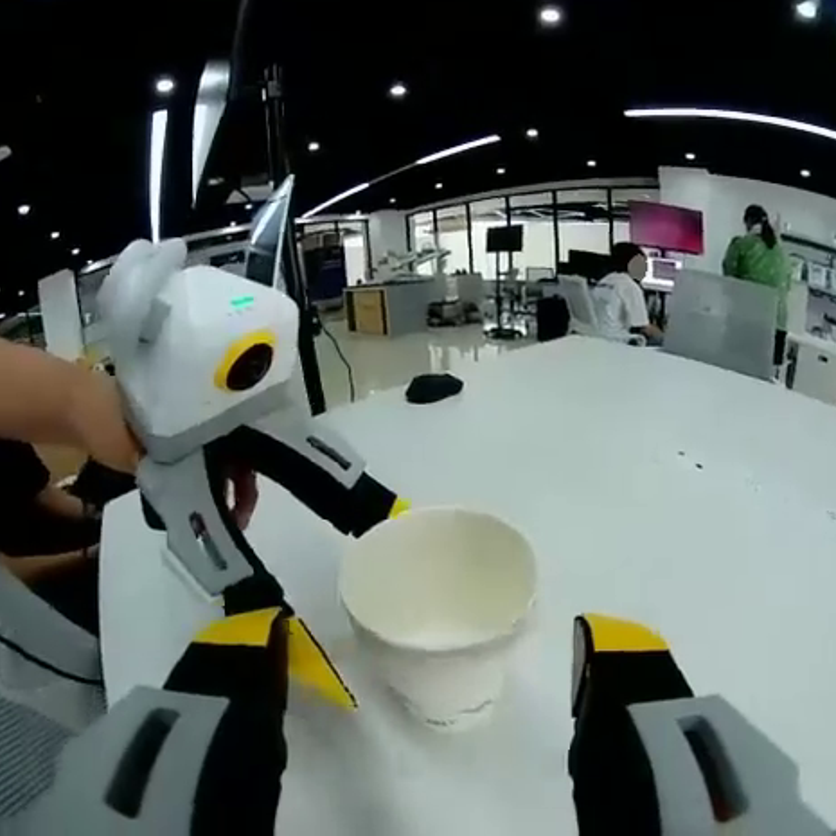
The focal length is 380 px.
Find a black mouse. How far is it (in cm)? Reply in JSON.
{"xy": [428, 387], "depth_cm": 61.8}
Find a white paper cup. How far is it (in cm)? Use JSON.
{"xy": [439, 583], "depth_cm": 14.1}
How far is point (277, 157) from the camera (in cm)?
56.1
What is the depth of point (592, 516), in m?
0.322
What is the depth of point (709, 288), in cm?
105.9
